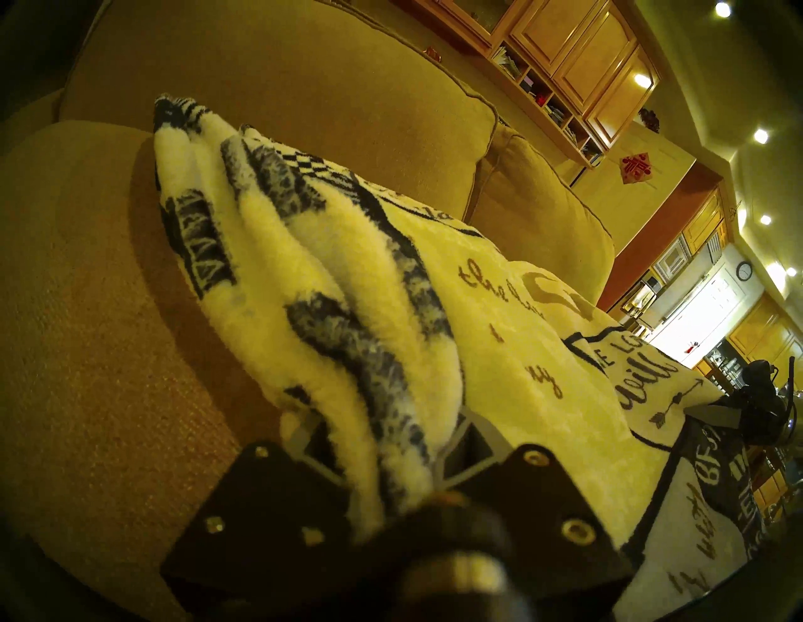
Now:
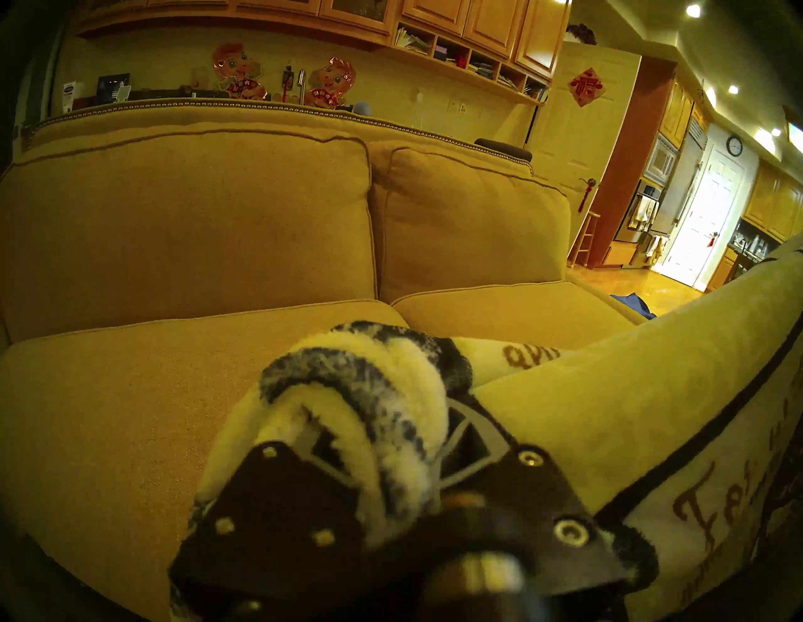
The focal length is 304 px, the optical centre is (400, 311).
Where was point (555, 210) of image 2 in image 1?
[607, 254]
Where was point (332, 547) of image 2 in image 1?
on the gripper
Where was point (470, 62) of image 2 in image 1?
[547, 103]
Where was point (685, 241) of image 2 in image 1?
[665, 340]
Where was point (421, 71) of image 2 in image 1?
[499, 93]
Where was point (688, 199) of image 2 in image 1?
[683, 303]
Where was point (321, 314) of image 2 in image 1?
hidden
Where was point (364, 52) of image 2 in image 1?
[458, 53]
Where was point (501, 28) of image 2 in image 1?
[587, 85]
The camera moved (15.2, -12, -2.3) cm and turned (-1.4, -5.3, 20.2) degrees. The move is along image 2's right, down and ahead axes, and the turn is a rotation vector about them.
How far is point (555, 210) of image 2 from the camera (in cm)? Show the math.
In image 1: (607, 254)
Lens distortion: too large to triangulate
Depth by eye ≈ 77.3 cm
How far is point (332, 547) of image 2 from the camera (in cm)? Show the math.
In image 1: it moves with the camera, so can't triangulate
Depth by eye ≈ 5.4 cm
